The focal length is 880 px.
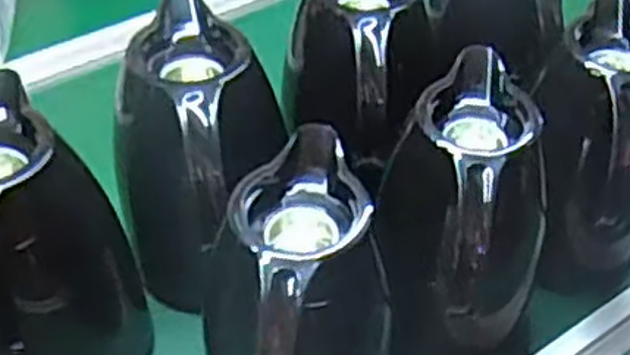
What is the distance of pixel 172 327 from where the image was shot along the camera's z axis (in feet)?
2.187

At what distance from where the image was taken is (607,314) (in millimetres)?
681

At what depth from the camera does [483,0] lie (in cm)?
72.6

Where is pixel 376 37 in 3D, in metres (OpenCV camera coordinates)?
(0.043, -0.095, 0.615)

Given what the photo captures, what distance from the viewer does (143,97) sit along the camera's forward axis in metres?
0.587

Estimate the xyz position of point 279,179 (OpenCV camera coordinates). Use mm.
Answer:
(-20, 2, 531)

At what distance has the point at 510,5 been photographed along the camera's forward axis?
2.315 ft

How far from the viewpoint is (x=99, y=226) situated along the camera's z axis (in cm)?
59.0

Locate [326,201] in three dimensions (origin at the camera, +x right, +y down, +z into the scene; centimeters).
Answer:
(0.8, 1.5, 52.1)

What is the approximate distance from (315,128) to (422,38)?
0.182 metres

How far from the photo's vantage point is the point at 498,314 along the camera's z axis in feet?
1.992

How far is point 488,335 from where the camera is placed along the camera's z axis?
61.1 centimetres

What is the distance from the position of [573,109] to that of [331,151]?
0.696ft

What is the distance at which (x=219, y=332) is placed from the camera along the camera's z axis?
0.537 meters
